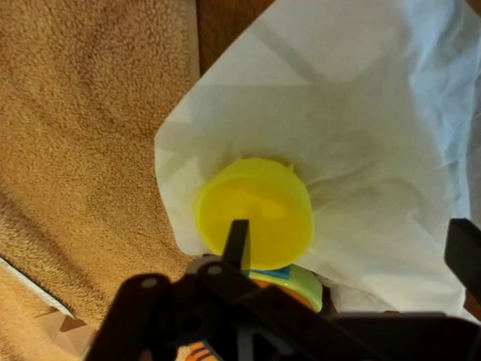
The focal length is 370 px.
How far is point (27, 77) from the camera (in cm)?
18.8
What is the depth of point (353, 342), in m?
0.076
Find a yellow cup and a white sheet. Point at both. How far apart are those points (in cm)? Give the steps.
Yellow cup: at (258, 216), depth ≈ 18.0 cm
White sheet: at (348, 126), depth ≈ 17.0 cm
Gap across the image ≈ 6.0 cm
Depth gap = 18.0 − 17.0 = 1.0 cm
Total distance = √(gap across the image² + depth gap²) = √(6.0² + 1.0²) = 6.1 cm
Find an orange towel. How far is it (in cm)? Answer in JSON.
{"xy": [83, 126], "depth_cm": 20.0}
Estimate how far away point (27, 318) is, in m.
0.322
